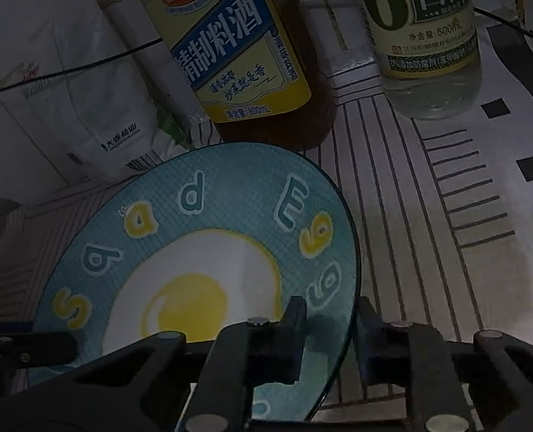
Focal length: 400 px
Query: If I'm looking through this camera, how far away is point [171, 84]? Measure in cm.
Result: Roughly 30.1 centimeters
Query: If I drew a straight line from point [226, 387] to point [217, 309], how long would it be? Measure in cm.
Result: Roughly 13.1 centimeters
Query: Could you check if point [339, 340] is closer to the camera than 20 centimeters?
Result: Yes
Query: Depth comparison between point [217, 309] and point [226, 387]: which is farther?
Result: Point [217, 309]
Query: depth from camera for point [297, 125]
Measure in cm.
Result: Roughly 24.1 centimeters
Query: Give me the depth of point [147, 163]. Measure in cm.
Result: Roughly 29.8 centimeters
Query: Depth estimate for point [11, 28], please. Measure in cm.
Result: Roughly 26.6 centimeters
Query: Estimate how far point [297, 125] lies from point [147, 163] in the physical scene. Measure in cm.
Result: Roughly 12.4 centimeters
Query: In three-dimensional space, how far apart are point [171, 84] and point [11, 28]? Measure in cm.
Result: Roughly 15.5 centimeters
